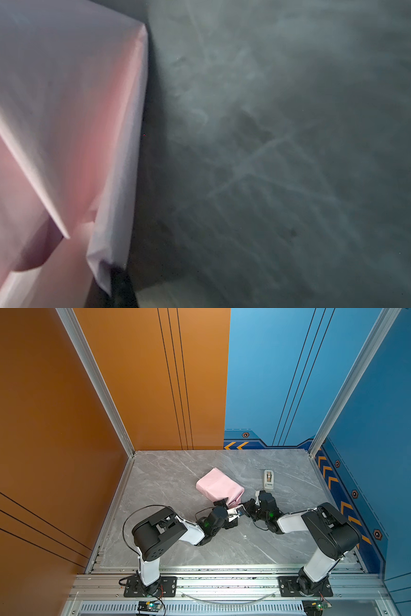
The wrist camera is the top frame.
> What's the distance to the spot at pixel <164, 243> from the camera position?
The camera sees the spot at pixel <164, 243> at a depth of 12.1 centimetres.
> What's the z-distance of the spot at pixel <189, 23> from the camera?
Along the camera's viewing axis, the spot at pixel <189, 23> is 9.5 centimetres out.
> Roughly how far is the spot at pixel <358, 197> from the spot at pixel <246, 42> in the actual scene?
A string stretched from the spot at pixel <358, 197> to the spot at pixel <246, 42> would measure 4.0 centimetres.
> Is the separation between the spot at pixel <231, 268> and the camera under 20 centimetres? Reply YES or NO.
YES.
